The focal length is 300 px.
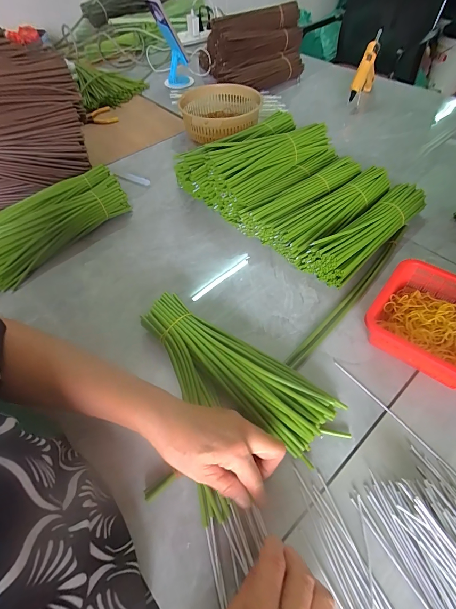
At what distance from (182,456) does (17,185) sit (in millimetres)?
633

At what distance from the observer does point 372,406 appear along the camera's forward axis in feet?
1.220

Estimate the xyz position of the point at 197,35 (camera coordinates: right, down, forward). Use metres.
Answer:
(-0.129, -1.153, 1.299)

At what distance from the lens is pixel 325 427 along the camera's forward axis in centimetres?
35.5

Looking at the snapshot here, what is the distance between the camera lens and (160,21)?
92.0 cm

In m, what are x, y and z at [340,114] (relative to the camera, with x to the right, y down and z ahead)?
(0.332, -0.558, 0.892)

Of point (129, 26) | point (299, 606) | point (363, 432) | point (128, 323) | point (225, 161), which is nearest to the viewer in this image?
point (299, 606)

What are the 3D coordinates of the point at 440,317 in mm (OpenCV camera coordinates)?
(282, 17, 402)

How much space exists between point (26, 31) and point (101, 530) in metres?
1.547

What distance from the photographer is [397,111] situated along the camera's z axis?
852mm

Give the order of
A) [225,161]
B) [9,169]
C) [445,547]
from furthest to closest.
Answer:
[9,169], [225,161], [445,547]

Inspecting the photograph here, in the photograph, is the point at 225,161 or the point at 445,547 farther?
the point at 225,161

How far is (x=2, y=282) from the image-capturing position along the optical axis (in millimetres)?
505

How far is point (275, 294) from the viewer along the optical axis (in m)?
0.477

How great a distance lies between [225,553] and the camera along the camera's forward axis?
0.970 feet

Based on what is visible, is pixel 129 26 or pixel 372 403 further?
pixel 129 26

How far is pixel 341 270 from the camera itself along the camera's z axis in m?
0.458

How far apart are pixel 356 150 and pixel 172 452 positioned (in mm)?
788

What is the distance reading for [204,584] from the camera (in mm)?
284

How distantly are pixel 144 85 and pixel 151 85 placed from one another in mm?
31

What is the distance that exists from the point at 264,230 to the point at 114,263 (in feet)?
0.878

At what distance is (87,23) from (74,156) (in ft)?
3.816

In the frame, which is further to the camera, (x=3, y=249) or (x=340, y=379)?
(x=3, y=249)
